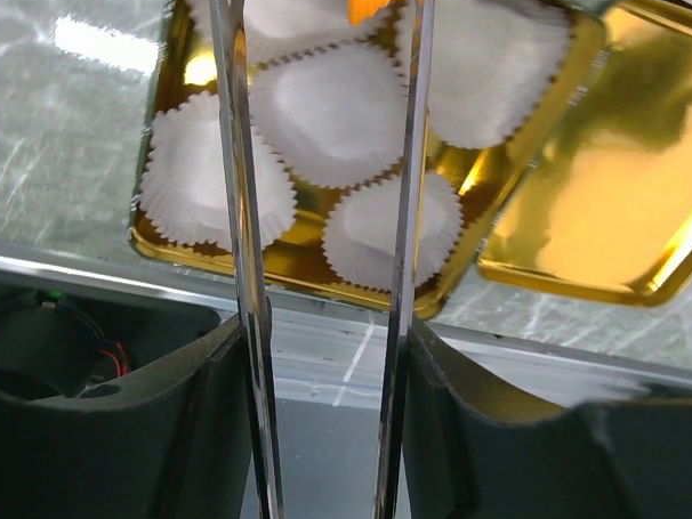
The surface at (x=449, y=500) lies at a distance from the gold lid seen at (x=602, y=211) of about 289 millimetres.
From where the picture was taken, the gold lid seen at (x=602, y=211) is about 300 millimetres away.
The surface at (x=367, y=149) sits 226 millimetres from the camera.
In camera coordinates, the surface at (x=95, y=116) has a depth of 225 millimetres.
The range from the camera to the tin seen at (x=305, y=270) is 253 millimetres.
